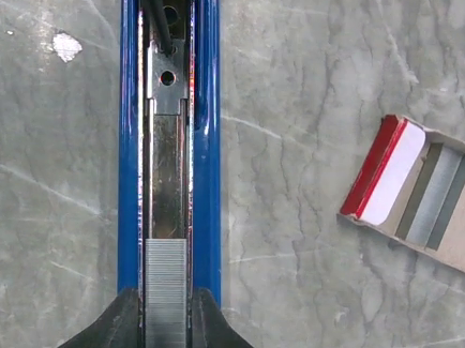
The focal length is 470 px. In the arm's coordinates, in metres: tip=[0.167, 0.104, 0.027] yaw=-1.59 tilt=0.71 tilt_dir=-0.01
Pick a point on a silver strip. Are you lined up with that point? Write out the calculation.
Silver strip: pixel (164, 251)
Spot straight below the gripper: (166, 301)
Offset right in the image ≈ 0.001 m
Offset up in the image ≈ 0.018 m
Image right, in the arm's axes = (cos(yaw), sin(yaw)) = (cos(-1.59), sin(-1.59)) = (-0.019, -1.000)
Image up, in the arm's axes = (-sin(yaw), cos(yaw)) = (1.000, -0.019)
Move = offset right × image right + offset up × image up = 0.001 × (-0.019, -1.000) + 0.018 × (1.000, -0.019) = (0.018, -0.001) m
New position = tip + move = (0.167, 0.104) + (0.018, -0.001) = (0.185, 0.103) m
Length of the move = √(0.018² + (-0.001)²) = 0.018 m
Lined up (within 0.02 m)? 0.018 < 0.02, so yes
